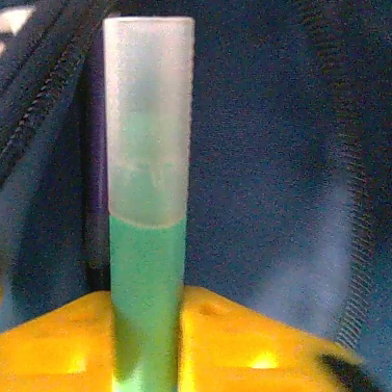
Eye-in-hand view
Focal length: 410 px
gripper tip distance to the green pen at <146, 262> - 2 cm
